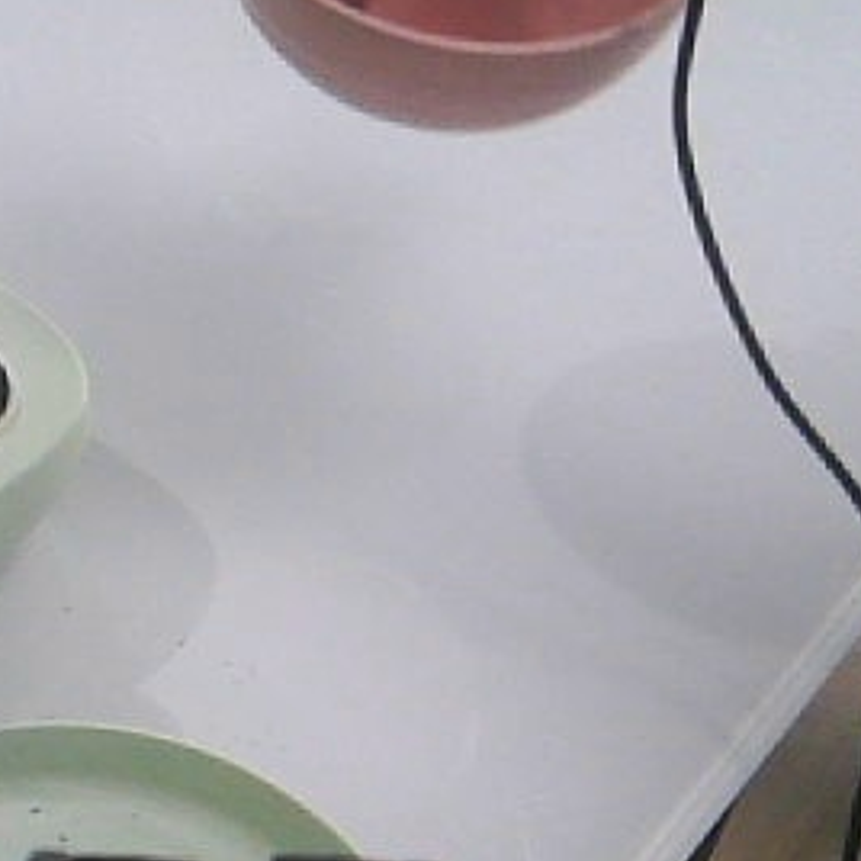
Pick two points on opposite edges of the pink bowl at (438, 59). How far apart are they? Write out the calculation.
True size: about 10.0 cm
Edge pixels: (255, 20), (669, 20)
Size in the image = 669 - 255 = 414 px
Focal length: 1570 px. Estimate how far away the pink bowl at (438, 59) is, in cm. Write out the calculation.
Depth = focal length * true size / size in the image = 1570 * 10.0 / 414 = 37.9 cm
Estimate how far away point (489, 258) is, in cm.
58.0
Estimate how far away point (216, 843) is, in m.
0.407
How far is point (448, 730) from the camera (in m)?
0.445
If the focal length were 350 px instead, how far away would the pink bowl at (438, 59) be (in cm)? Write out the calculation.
Depth = focal length * true size / size in the image = 350 * 10.0 / 414 = 8.5 cm
